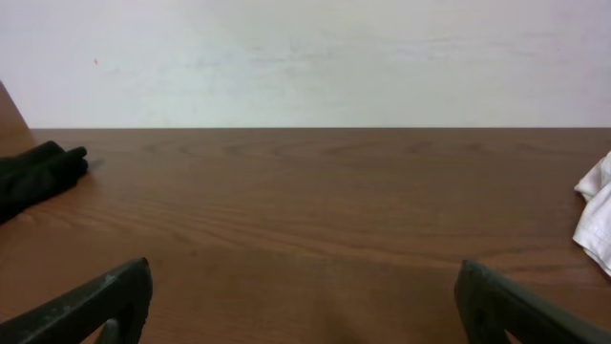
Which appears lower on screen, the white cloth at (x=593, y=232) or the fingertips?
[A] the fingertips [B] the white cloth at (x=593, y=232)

[A] the fingertips

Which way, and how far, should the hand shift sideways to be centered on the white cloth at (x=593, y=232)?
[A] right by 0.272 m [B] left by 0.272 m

[A] right by 0.272 m

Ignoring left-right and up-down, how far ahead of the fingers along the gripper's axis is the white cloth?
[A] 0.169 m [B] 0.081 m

[A] 0.169 m

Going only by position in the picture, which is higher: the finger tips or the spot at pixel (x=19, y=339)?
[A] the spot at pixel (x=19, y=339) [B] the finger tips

[B] the finger tips

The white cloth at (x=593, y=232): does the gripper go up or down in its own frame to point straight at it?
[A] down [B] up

[A] down

